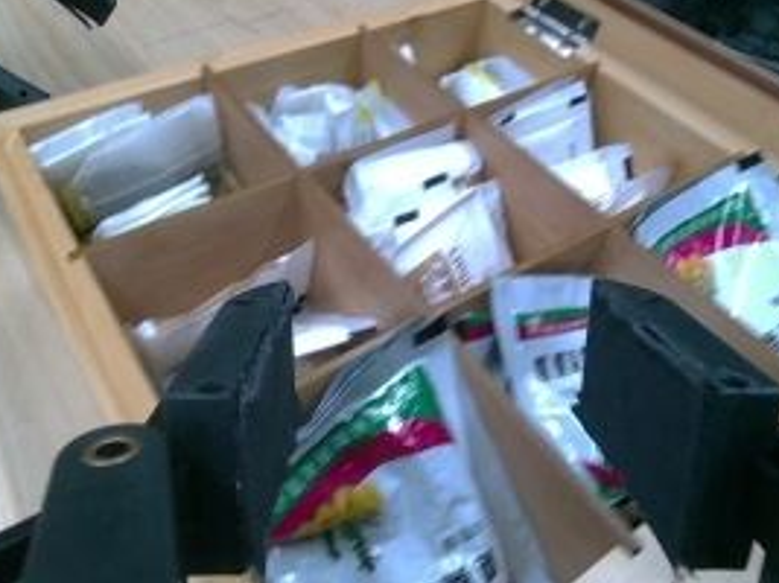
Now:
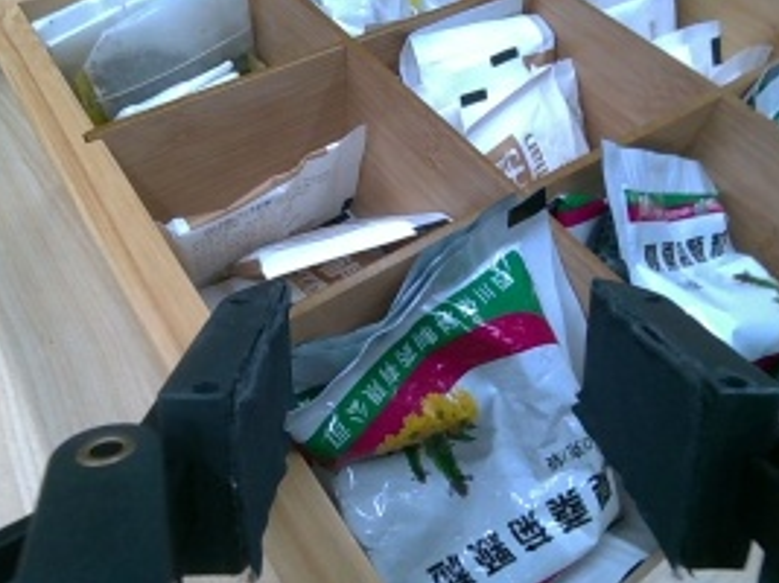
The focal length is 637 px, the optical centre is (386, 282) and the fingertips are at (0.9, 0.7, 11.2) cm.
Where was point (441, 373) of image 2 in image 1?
[352, 470]
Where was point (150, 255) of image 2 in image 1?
[119, 362]
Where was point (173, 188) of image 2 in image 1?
[144, 293]
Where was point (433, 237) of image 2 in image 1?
[353, 353]
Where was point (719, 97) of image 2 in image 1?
[607, 228]
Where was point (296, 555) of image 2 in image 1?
out of view
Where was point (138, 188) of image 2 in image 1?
[113, 299]
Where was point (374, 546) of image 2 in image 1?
out of view
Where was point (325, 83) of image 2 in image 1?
[279, 204]
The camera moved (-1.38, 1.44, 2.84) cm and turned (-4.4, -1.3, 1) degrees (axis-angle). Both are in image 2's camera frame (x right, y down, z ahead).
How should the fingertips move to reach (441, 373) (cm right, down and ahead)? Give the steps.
In image 1: (352, 470)
Lens distortion: small
With the camera's turn undone = (352, 470) rotated by (4.4, 1.3, -1) degrees = (370, 418)
Parallax in x = 370 − 441 = -71 px
Pixels from centre = 370 − 386 = -16 px
Depth = (focal length × move right − pixels from centre × move ahead) / parallax = (637 × (-1.38) − (-16) × 2.84) / (-71) = (-879.06 − (-45.44)) / (-71) = -833.62 / (-71) = 11.7 cm
Right of the camera = (x − centre x) × depth / focal length = (441 − 386) × 11.7 / 637 = 1.0 cm
Down from the camera = (y − centre y) × depth / focal length = (373 − 282) × 11.7 / 637 = 1.7 cm
From the fingertips = (right, down, depth) − fingertips = (1.0, 1.7, 11.7) − (0.9, 0.7, 11.2) = (0.1, 1.0, 0.5) cm
Would the fingertips close on that exact spot? maybe
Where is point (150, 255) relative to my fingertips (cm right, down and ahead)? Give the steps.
In image 1: (119, 362)
Lens distortion: small
With the camera's turn undone = (119, 362) rotated by (4.4, 1.3, -1) degrees = (139, 317)
Parallax in y = 317 − 255 = 62 px
Pixels from centre = 317 − 282 = 35 px
Depth = (focal length × move down − pixels from centre × move ahead) / parallax = (637 × 1.44 − 35 × 2.84) / 62 = (917.28 − 99.4) / 62 = 817.88 / 62 = 13.2 cm
Right of the camera = (x − centre x) × depth / focal length = (150 − 386) × 13.2 / 637 = -4.9 cm
Down from the camera = (y − centre y) × depth / focal length = (255 − 282) × 13.2 / 637 = -0.6 cm
From the fingertips = (right, down, depth) − fingertips = (-4.9, -0.6, 13.2) − (0.9, 0.7, 11.2) = (-5.8, -1.3, 2.0) cm
Would the fingertips close on that exact spot? no
